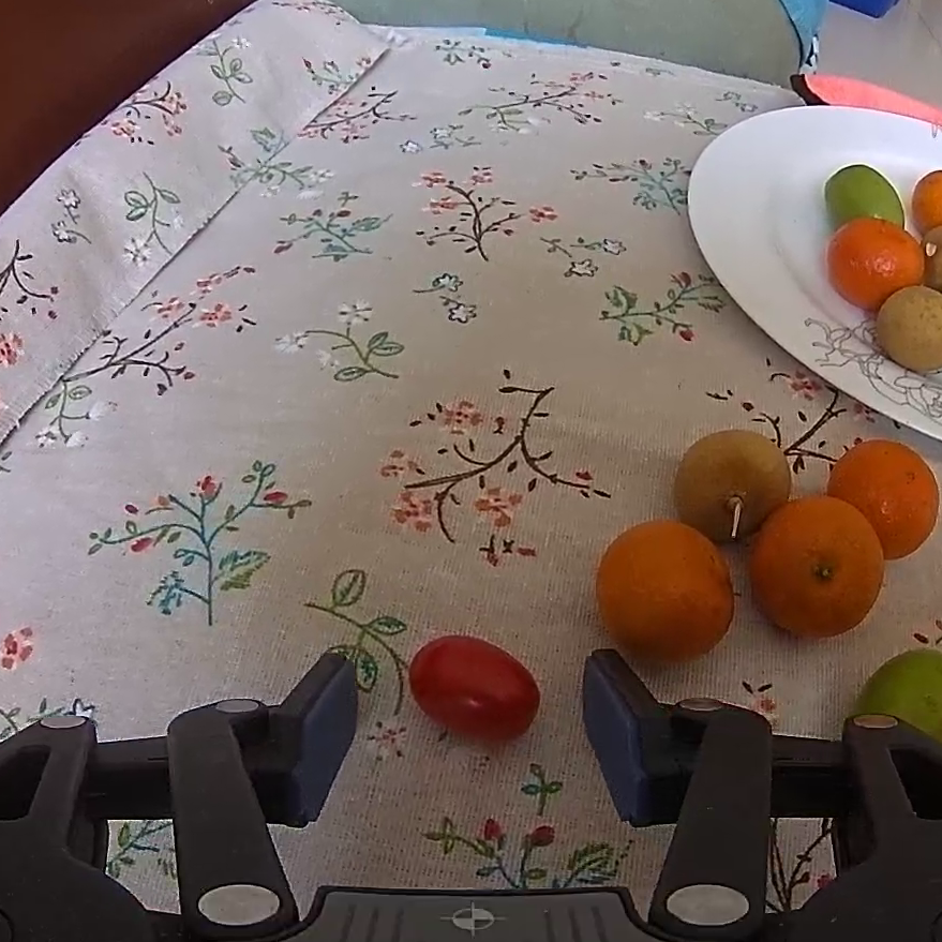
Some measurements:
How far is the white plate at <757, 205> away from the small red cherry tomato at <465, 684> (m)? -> ~0.219 metres
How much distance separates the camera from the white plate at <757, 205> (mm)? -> ~281 millimetres
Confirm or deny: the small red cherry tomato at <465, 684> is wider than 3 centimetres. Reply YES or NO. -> NO
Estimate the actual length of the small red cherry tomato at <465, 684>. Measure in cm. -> ~2.8 centimetres
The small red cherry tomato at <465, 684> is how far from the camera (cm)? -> ~15.9 centimetres
